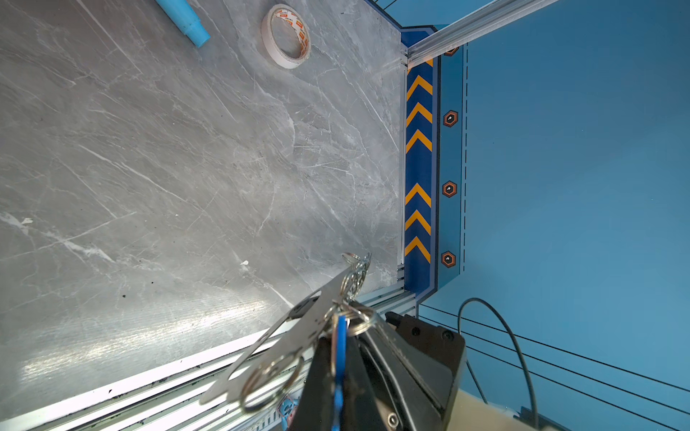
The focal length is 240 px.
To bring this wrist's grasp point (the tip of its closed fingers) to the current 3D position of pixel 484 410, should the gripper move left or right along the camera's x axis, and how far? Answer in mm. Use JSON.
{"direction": "right", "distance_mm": 91}

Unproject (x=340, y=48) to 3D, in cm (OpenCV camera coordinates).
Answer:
(0.9, -35.4, 56.1)

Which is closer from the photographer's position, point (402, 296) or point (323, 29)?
point (323, 29)

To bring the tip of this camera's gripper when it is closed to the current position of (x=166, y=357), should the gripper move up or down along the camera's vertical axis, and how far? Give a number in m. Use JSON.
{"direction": "down", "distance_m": 0.146}

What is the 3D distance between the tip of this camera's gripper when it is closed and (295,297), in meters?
0.42

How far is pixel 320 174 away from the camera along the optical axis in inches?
20.82

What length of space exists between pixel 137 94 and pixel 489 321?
86.9 cm

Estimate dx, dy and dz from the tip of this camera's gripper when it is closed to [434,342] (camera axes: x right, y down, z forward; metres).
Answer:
(0.070, 0.035, 0.076)

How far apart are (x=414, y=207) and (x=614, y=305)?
0.48m

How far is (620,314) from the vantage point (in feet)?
1.59

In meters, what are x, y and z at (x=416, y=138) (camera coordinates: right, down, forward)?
(0.268, -0.228, 0.809)

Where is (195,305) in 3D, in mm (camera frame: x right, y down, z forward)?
(-216, 134, 372)

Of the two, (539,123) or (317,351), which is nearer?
(317,351)

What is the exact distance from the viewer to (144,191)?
32.7 centimetres

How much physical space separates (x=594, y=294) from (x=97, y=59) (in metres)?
0.93

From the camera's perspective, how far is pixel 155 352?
1.115 feet

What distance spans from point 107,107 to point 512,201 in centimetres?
80.7

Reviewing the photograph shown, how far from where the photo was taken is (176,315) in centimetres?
35.6

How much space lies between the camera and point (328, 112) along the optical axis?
1.777 ft

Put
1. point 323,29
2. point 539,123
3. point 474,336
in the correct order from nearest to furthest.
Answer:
1. point 323,29
2. point 539,123
3. point 474,336

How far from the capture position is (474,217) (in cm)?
68.1

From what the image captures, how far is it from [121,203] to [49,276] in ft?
0.33

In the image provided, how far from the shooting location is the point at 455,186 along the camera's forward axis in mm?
716

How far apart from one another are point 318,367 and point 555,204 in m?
0.71

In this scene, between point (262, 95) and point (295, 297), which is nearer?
point (262, 95)

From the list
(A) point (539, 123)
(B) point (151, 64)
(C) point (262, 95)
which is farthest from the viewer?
(A) point (539, 123)

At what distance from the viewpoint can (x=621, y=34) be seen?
481 millimetres
